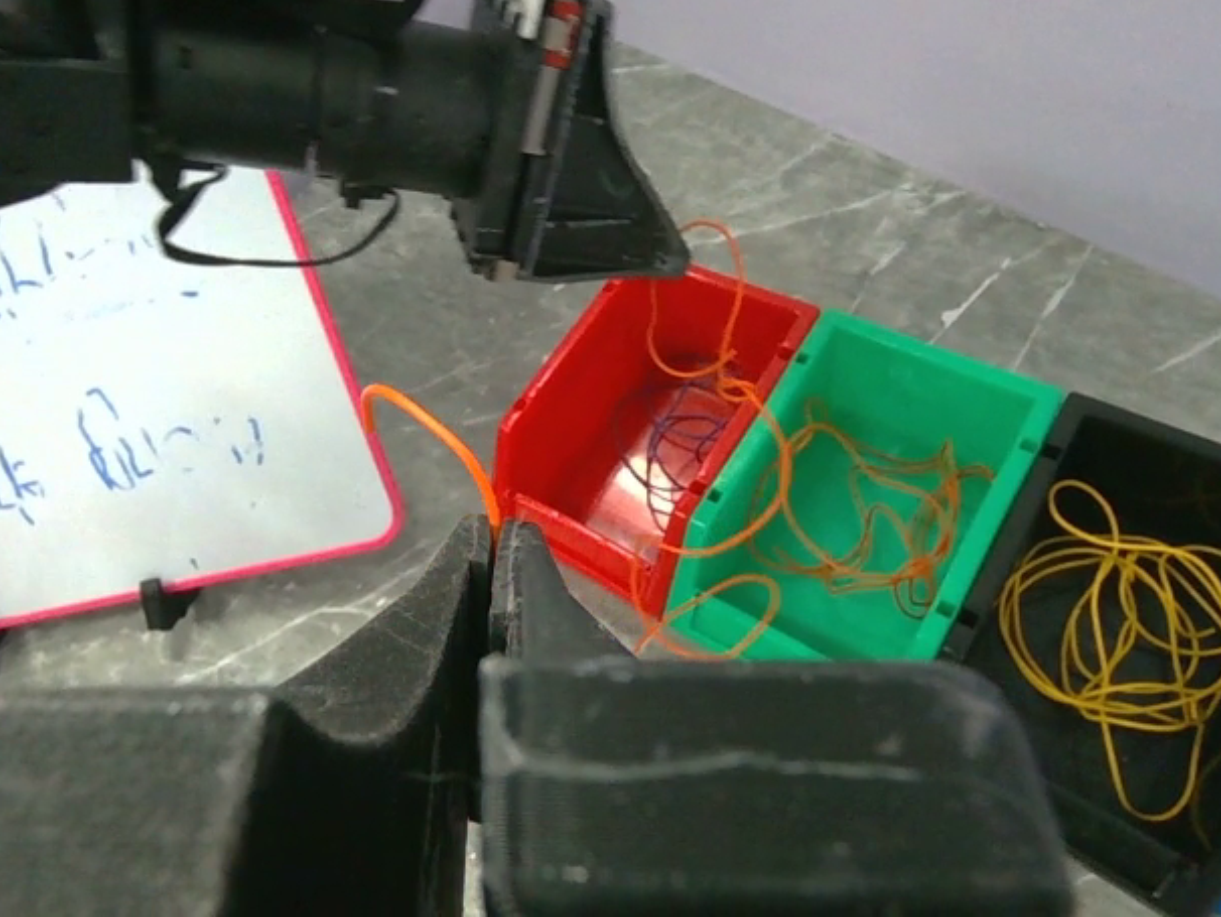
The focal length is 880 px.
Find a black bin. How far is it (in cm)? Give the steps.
Position in the image: (1195, 492)
Edge pixels: (1076, 853), (1220, 444)
Size in the image = sqrt((1220 - 1076)^2 + (853 - 444)^2) = 434 px
Physical size: about 18.2 cm
Distance = focal length * physical size / size in the image = 880 * 18.2 / 434 = 36.9 cm
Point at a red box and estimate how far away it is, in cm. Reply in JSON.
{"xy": [577, 424], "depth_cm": 52.8}
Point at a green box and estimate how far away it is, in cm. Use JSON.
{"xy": [903, 394], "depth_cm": 45.3}
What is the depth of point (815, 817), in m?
0.030
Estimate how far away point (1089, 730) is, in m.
0.394
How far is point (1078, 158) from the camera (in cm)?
49.7
